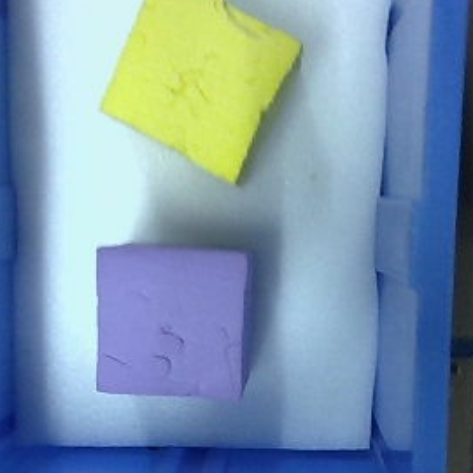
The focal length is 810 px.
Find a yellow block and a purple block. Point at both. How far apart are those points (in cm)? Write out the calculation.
Yellow block: pixel (198, 70), depth ≈ 31.2 cm
Purple block: pixel (174, 319), depth ≈ 32.3 cm
Difference in the image plane ≈ 9.6 cm
Depth difference = 32.3 − 31.2 = 1.1 cm
Total distance = √(difference in the image plane² + depth difference²) = √(9.6² + 1.1²) = 9.7 cm
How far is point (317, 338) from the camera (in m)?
0.384
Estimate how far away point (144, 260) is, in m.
0.320
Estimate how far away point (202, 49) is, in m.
0.310
